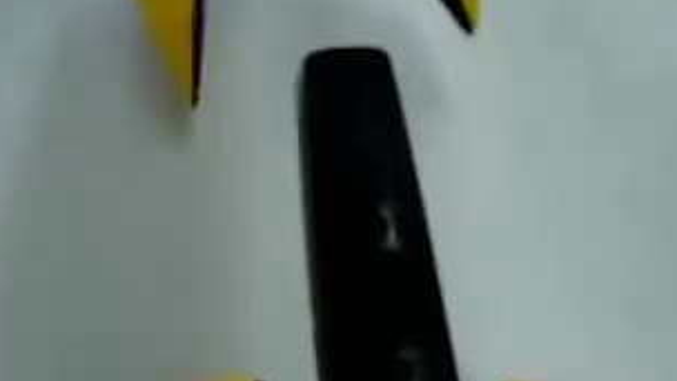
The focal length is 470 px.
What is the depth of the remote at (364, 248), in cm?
15.1
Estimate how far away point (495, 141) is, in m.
0.190
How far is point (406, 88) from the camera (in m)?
0.202
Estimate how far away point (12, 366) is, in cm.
12.1
